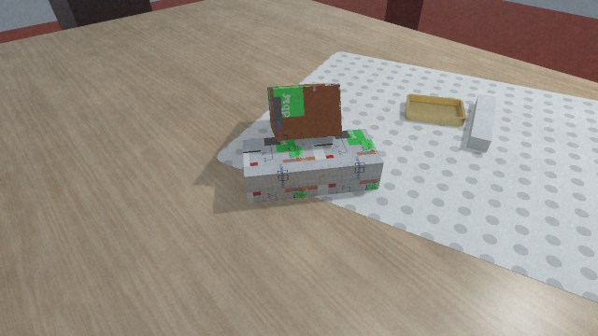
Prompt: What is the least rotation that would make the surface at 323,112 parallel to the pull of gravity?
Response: 26 degrees

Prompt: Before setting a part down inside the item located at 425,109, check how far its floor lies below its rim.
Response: 0.8 cm

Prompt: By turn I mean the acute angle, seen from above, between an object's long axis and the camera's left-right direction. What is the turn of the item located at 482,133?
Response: 64 degrees

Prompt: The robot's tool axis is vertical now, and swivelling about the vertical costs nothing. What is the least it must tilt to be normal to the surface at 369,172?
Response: 90 degrees

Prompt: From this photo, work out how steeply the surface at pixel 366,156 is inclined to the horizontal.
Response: 0 degrees

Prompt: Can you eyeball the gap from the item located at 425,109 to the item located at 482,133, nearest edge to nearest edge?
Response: 0.8 cm

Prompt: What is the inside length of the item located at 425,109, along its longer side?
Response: 6.1 cm

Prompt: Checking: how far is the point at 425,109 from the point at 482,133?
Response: 7.9 cm

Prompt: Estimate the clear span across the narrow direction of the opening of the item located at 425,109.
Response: 4.1 cm

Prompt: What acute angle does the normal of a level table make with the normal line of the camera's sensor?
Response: 50 degrees

